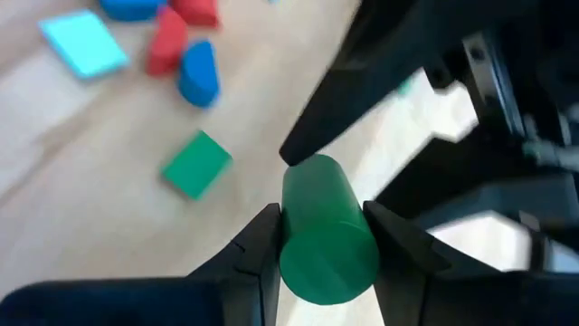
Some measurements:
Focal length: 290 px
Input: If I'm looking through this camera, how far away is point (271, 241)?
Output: The distance from the camera to point (271, 241) comes out to 78 millimetres.
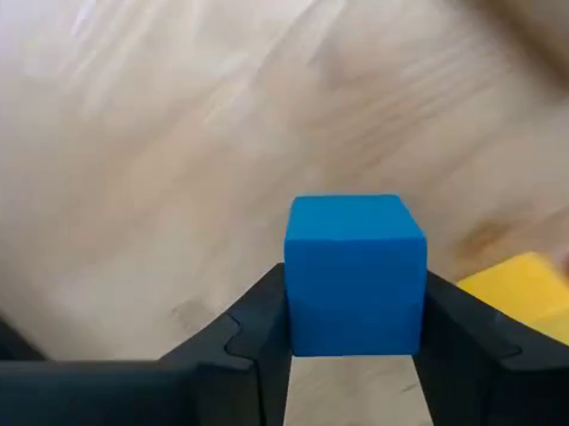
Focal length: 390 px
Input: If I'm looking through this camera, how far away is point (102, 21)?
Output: The distance from the camera to point (102, 21) comes out to 113 millimetres.
